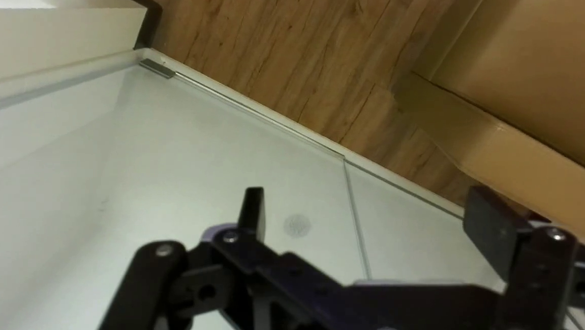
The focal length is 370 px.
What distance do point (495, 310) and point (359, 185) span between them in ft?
3.833

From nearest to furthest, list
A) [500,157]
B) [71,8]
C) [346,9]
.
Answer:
1. [500,157]
2. [71,8]
3. [346,9]

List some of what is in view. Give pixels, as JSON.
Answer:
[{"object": "drain", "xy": [297, 225]}]

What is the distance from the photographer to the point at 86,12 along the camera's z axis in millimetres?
838

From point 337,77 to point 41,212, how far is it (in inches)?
38.87

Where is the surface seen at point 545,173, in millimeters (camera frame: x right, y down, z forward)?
(444, 15, 648)

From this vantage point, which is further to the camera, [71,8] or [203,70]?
[203,70]

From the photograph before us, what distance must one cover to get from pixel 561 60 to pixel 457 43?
24.0 centimetres

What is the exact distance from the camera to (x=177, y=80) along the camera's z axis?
1.271m

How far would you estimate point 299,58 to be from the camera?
1.275 metres

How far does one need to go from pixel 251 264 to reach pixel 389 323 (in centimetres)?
4.1

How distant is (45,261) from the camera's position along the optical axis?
462mm

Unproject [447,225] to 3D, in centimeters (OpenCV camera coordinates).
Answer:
(55.7, 21.7, 133.1)

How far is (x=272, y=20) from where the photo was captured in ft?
4.048

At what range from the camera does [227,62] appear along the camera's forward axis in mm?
1300

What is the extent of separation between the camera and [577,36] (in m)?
0.776

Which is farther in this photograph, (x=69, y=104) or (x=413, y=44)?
(x=413, y=44)

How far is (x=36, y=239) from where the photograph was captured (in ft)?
1.576
